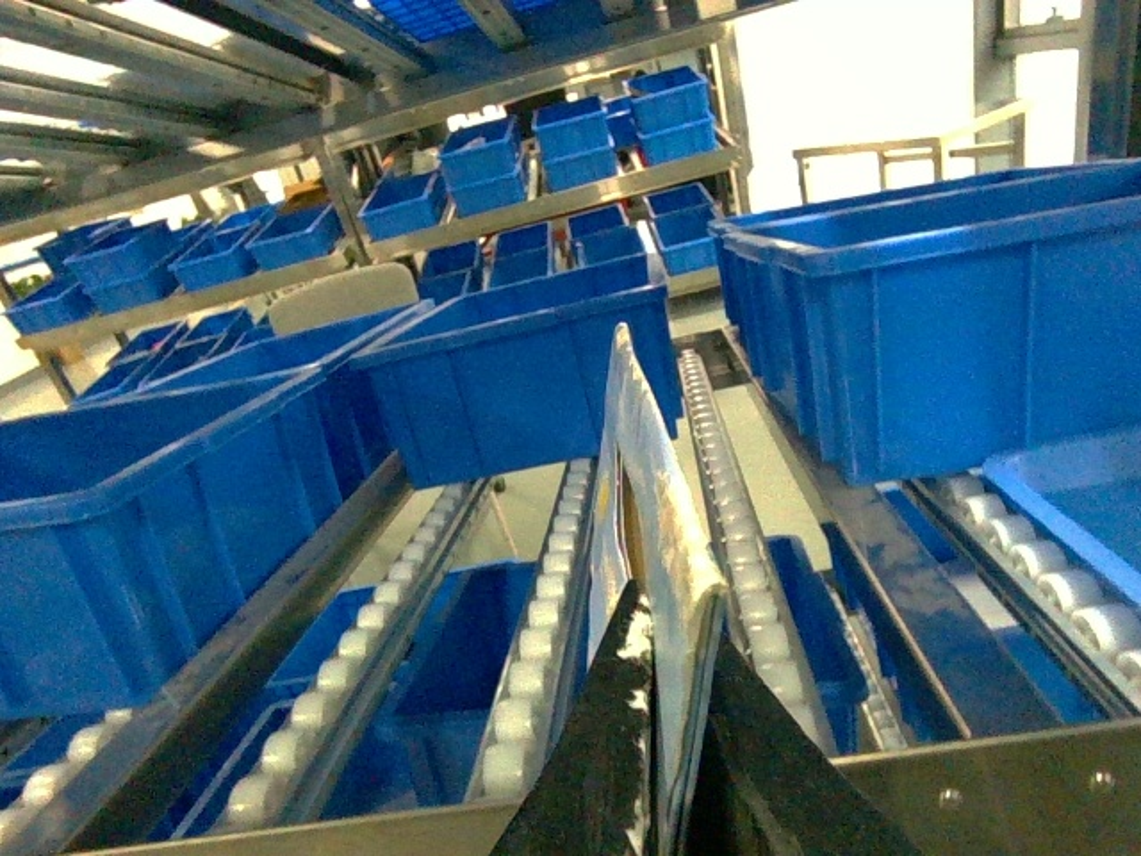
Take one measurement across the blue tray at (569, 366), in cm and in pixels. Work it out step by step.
True span ≈ 31.5 cm
Opposite edges: (381, 404), (672, 346)
Span in the image = √((672 − 381)² + (404 − 346)²) = 297 px
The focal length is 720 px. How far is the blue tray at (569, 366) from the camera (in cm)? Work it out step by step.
Depth = focal length × true span / span in the image = 720 × 31.5 / 297 = 76.4 cm
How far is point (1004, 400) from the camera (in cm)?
48.2
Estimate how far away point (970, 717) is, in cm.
30.5
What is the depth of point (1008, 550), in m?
0.438
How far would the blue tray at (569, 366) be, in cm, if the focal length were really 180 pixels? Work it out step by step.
Depth = focal length × true span / span in the image = 180 × 31.5 / 297 = 19.1 cm
